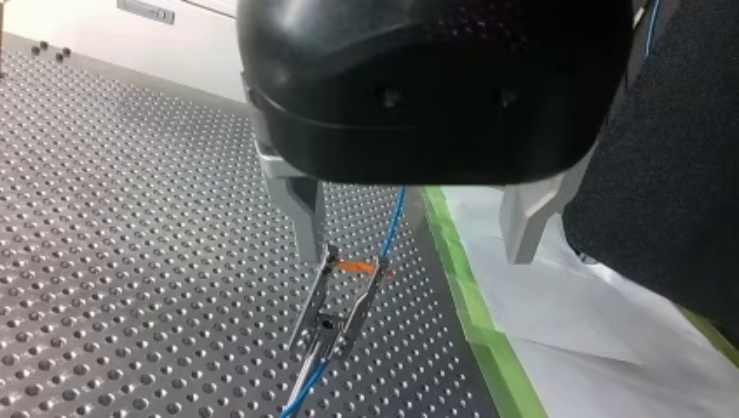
**Give the depth of the forked clip at pixel (330, 324) relative to the camera. In millimeters, please. Roughly is fine. Spell it out.**
Two hundred sixty-nine millimetres.

**Depth reading at pixel (257, 253)? In millimeters, please. Roughly is fine. Spell it out.**
Five hundred twelve millimetres.

**From this vantage point, how far off is pixel (196, 20)? In millimeters, please. Roughly is fine. Spell it out.**
One thousand one hundred seventy-eight millimetres.

**Compute the depth of pixel (204, 350) in camera coordinates. In millimeters, please. Roughly is fine. Spell it out.**
Three hundred eighty-seven millimetres.

**How far away does pixel (630, 157) sit from the point where this was shot? In millimeters, please. Roughly is fine. Spell it out.**
Eight hundred twenty millimetres.

**Range to pixel (277, 258)? In millimeters, please. Roughly is fine. Spell it out.**
Five hundred seventeen millimetres.

